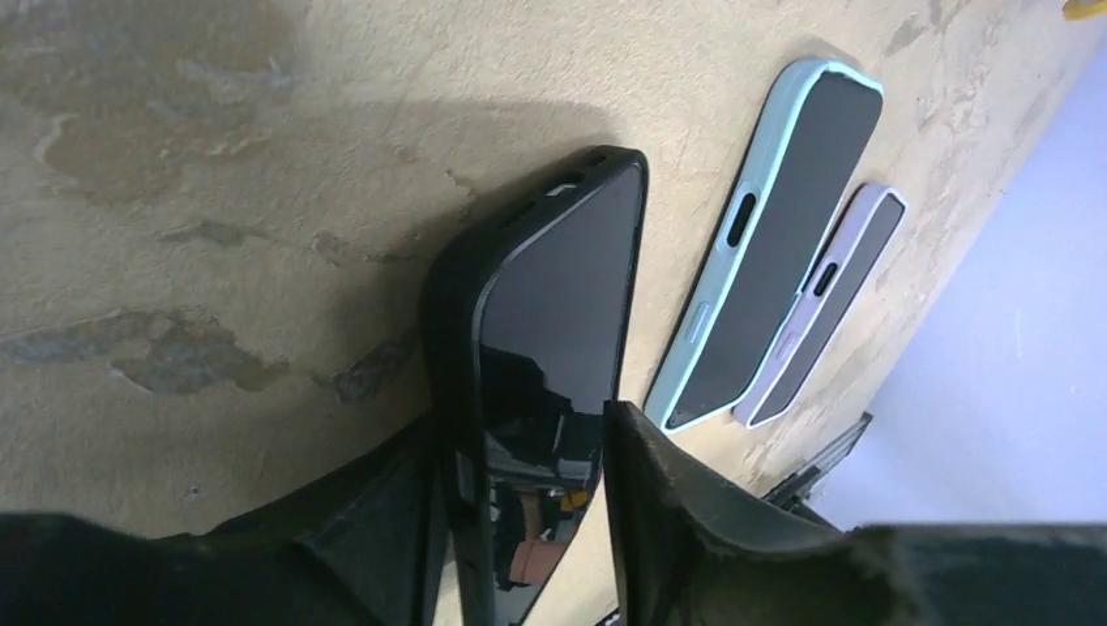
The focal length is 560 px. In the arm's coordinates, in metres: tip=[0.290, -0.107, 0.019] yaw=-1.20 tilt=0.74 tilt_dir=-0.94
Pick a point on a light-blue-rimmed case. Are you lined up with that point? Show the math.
Light-blue-rimmed case: at (800, 74)
Where the gripper would land, going straight down: (532, 413)
Error right in the image: about 0.117 m
Error up in the image: about 0.065 m
Image right, in the arm's axes = (cos(yaw), sin(yaw)) = (cos(-1.20), sin(-1.20)) = (0.362, -0.932)
Image up, in the arm's axes = (-sin(yaw), cos(yaw)) = (0.932, 0.362)
Move = error right * image right + error up * image up = 0.117 * (0.362, -0.932) + 0.065 * (0.932, 0.362) = (0.103, -0.086) m
Target = tip + move = (0.290, -0.107) + (0.103, -0.086) = (0.393, -0.193) m
Distance to move = sqrt(0.103^2 + (-0.086)^2) = 0.134 m
Lined up (within 0.02 m)? 0.134 >= 0.02, so no
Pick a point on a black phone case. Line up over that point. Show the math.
Black phone case: at (490, 244)
Where the gripper would land, going straight down: (532, 413)
Error right in the image: about -0.009 m
Error up in the image: about 0.054 m
Image right, in the arm's axes = (cos(yaw), sin(yaw)) = (cos(-1.20), sin(-1.20)) = (0.362, -0.932)
Image up, in the arm's axes = (-sin(yaw), cos(yaw)) = (0.932, 0.362)
Move = error right * image right + error up * image up = -0.009 * (0.362, -0.932) + 0.054 * (0.932, 0.362) = (0.047, 0.028) m
Target = tip + move = (0.290, -0.107) + (0.047, 0.028) = (0.337, -0.079) m
Distance to move = sqrt(0.047^2 + 0.028^2) = 0.055 m
Already lined up (within 0.02 m)? 0.055 >= 0.02, so no
